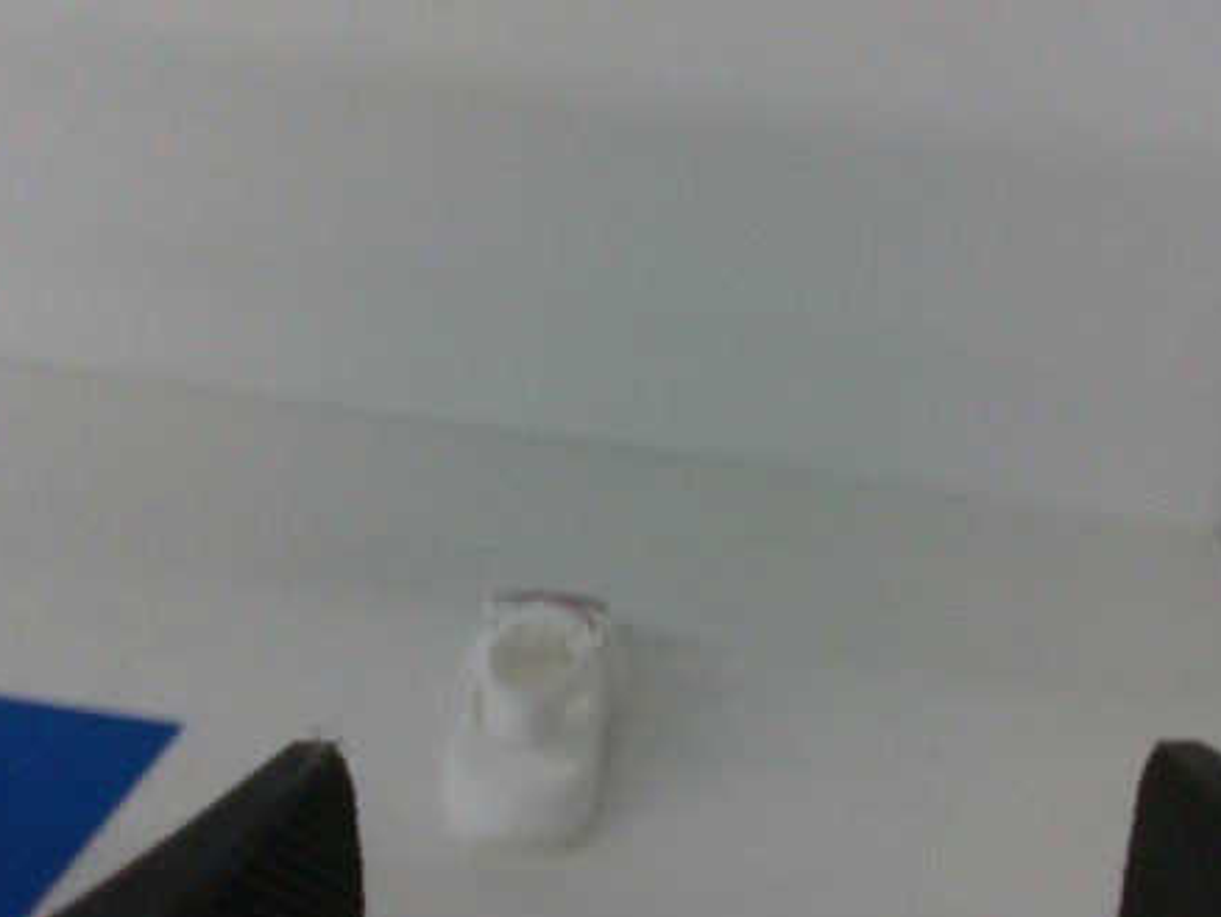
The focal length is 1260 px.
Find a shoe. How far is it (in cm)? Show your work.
Location: (528, 723)
Edges: (511, 848), (548, 592)
Apparent span = sqrt((548 - 511)^2 + (848 - 592)^2) = 259 px
True span ≈ 8.2 cm
Distance from the camera = focal length * true span / apparent span = 1260 * 8.2 / 259 = 39.9 cm
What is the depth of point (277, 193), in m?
0.605
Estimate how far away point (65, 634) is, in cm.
44.9
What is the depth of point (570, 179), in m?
0.591
